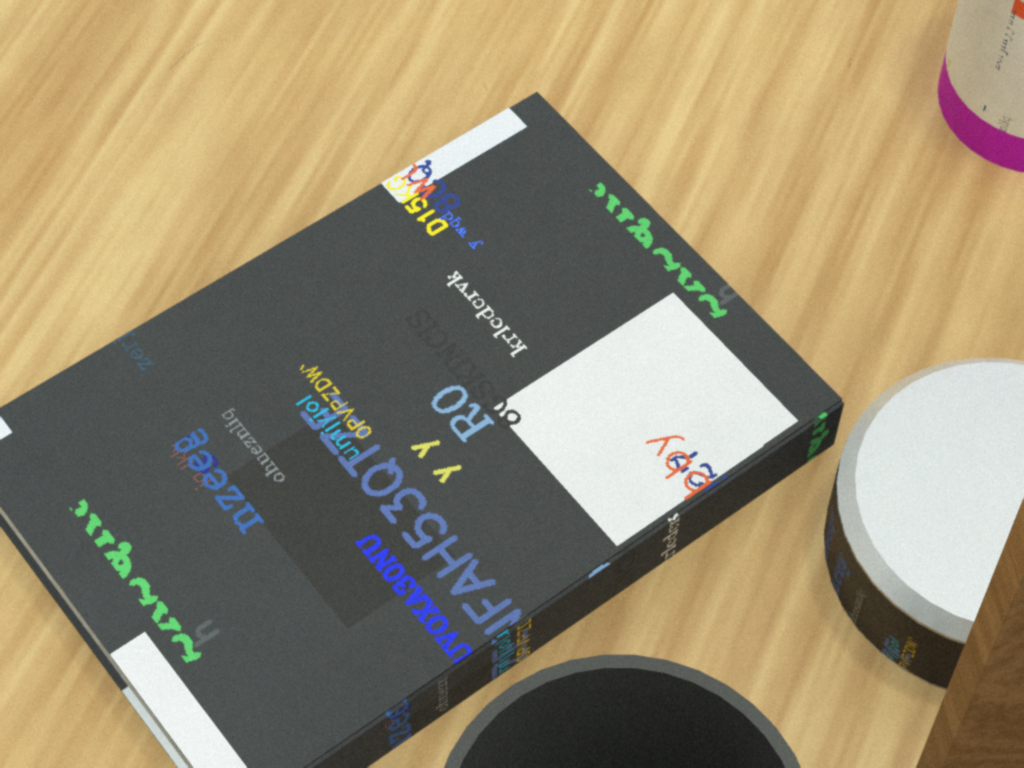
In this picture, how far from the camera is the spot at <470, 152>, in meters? 0.640
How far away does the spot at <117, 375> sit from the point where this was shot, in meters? 0.599
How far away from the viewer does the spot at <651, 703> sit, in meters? 0.475
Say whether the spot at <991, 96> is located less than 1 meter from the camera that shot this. Yes.
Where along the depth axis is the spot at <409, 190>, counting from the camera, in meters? 0.632
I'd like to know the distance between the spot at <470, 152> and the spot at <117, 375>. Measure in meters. 0.119
